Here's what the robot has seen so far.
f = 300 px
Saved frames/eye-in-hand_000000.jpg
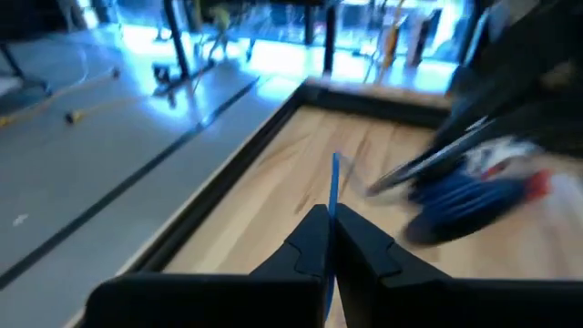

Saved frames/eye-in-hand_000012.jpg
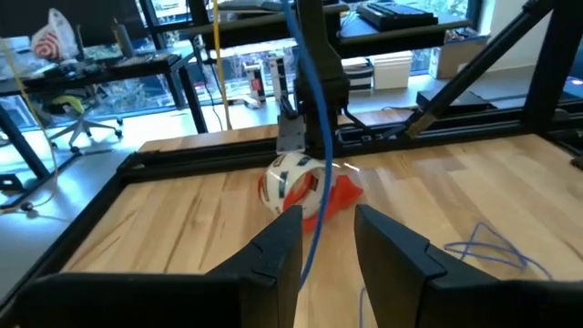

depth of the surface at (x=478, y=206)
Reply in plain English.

0.37 metres, roughly.

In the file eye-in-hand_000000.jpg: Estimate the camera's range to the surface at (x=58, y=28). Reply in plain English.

I'd estimate 3.45 metres.

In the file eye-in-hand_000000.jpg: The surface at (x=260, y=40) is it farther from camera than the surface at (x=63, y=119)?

yep

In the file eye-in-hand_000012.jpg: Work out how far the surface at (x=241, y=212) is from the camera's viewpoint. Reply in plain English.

Maybe 0.42 metres.

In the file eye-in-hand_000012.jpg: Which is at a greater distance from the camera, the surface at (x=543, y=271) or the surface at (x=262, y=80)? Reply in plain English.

The surface at (x=262, y=80) is deeper.

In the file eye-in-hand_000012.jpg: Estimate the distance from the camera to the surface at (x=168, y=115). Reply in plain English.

Looks like 3.19 metres.

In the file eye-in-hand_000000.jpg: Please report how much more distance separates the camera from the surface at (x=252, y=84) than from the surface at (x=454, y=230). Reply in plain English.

By about 2.55 metres.

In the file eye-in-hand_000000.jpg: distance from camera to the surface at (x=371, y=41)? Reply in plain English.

Estimated at 3.11 metres.

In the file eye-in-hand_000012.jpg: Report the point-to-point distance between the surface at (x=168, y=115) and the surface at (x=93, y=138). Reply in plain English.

About 0.74 metres apart.

